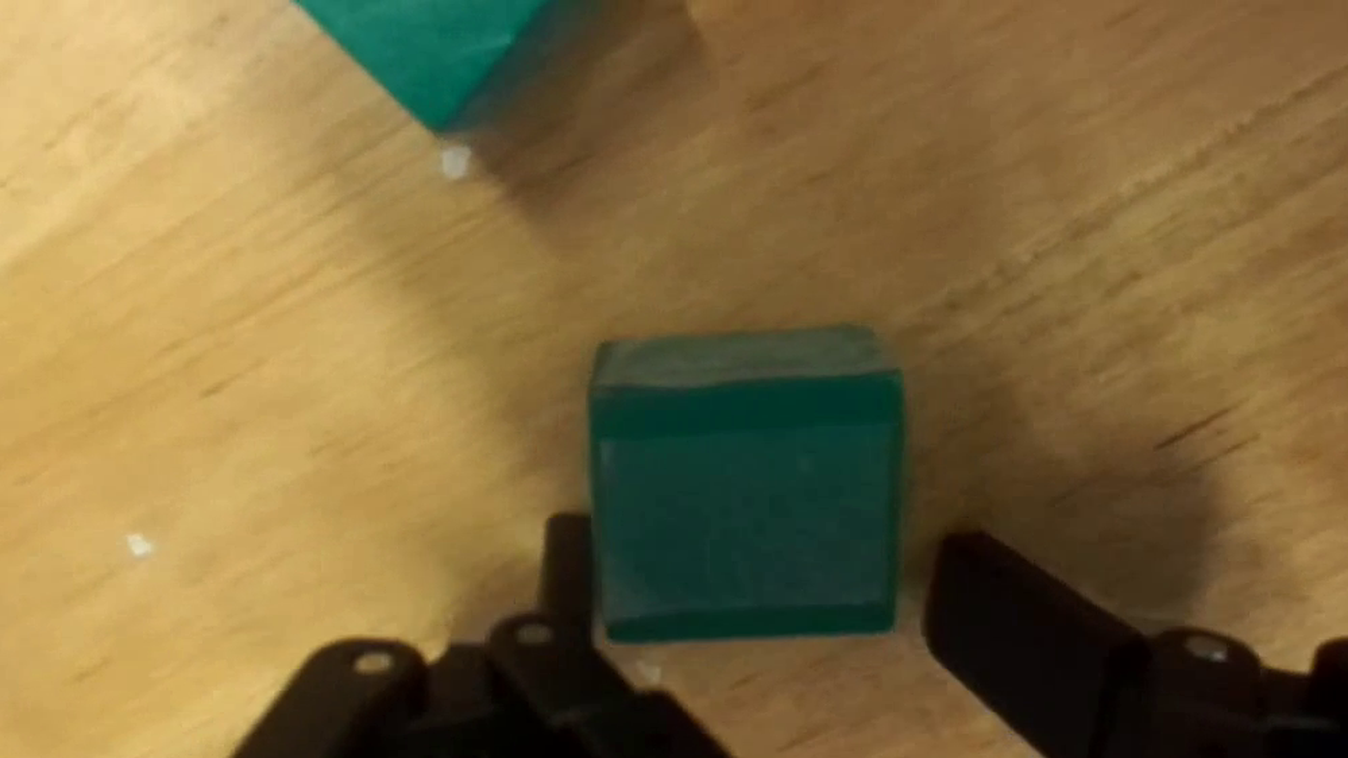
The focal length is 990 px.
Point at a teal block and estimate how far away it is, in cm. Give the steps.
Location: (748, 422)
Edges: (593, 490), (903, 477)
Size in the image = √((903 - 593)² + (490 - 477)²) = 310 px
Real size ≈ 4.0 cm
Depth = focal length × real size / size in the image = 990 × 4.0 / 310 = 12.8 cm
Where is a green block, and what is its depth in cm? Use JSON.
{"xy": [448, 51], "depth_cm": 10.6}
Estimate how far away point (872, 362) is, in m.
0.127
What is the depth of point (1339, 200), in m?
0.137
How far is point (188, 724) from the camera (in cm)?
18.3
